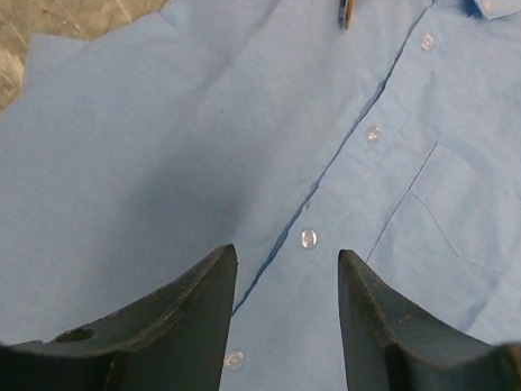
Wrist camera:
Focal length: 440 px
Which way must the white button located at (308, 237) move to reach the garment located at (432, 138), left or right?
right
In the image, should the white button located at (308, 237) move up or down to reach the garment located at (432, 138)?
up
Moving the gripper 9 cm ahead, are its fingertips left short of the garment located at (432, 138)?
yes
